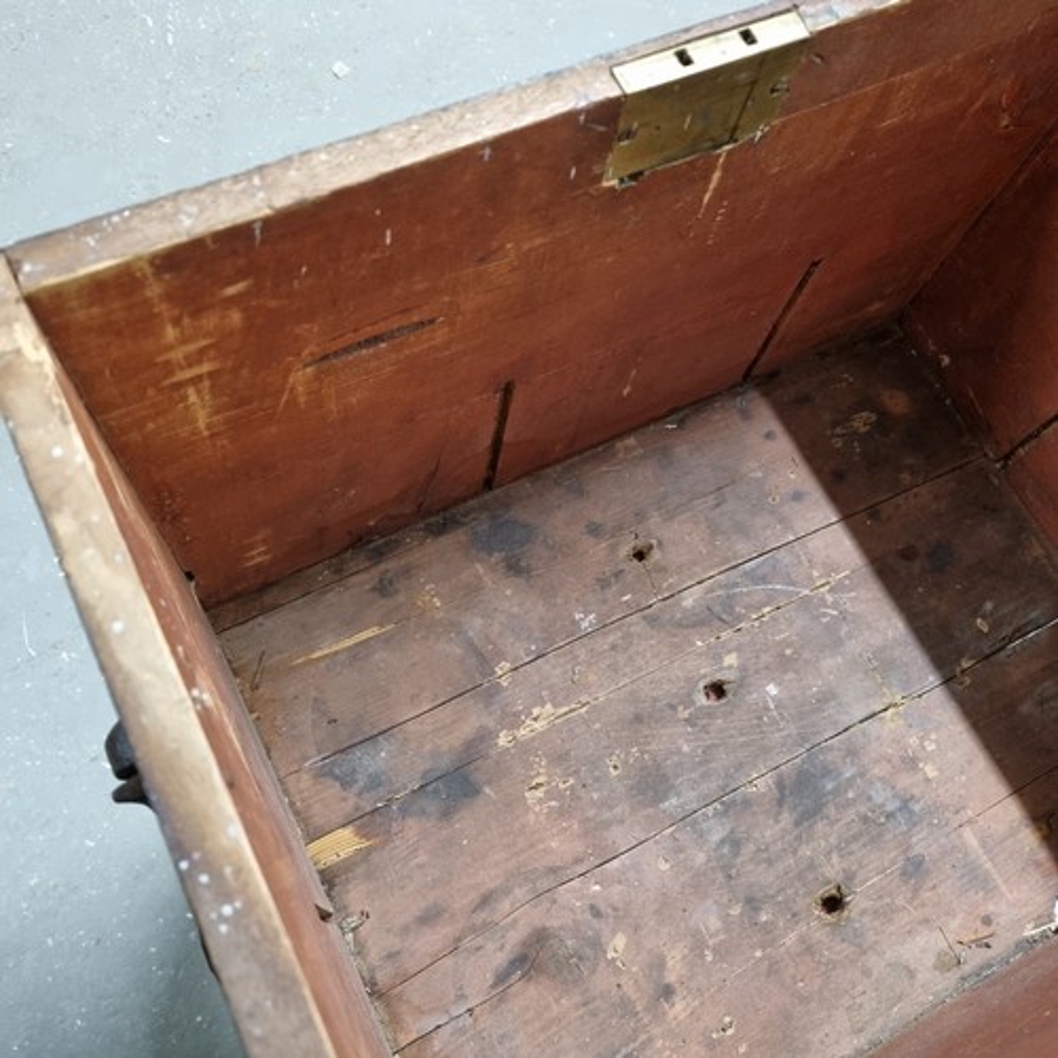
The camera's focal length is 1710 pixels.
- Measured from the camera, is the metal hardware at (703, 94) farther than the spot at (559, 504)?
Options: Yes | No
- No
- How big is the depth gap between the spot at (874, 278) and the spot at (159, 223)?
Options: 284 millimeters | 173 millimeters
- 284 millimeters
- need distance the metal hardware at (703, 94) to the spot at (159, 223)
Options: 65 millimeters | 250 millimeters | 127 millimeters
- 250 millimeters
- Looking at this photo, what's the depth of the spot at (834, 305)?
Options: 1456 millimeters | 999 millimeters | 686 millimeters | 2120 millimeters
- 999 millimeters
